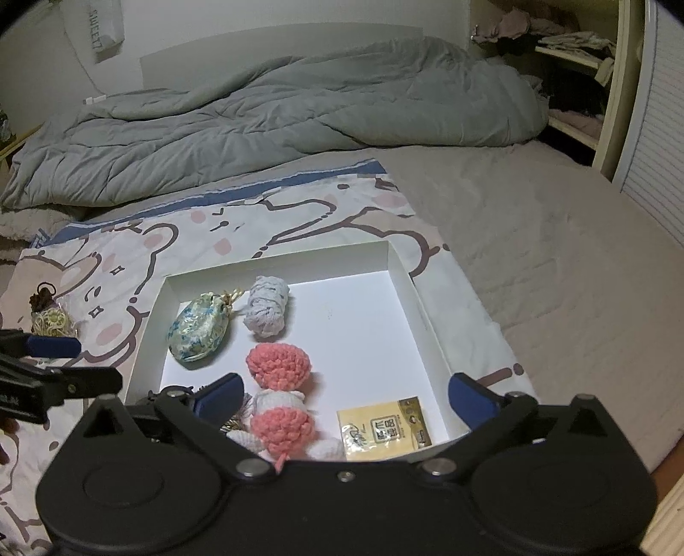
Of the spot at pixel (608, 204) and the spot at pixel (447, 415), nearest the camera position is the spot at pixel (447, 415).
The spot at pixel (169, 152) appears at a camera distance of 69 cm.
From where the picture was taken, the spot at pixel (96, 146) is about 66 cm away.
The actual distance between the spot at pixel (473, 44) and the spot at pixel (169, 152) is close to 133 cm.
From the lens, the spot at pixel (174, 251) is about 51 cm away.
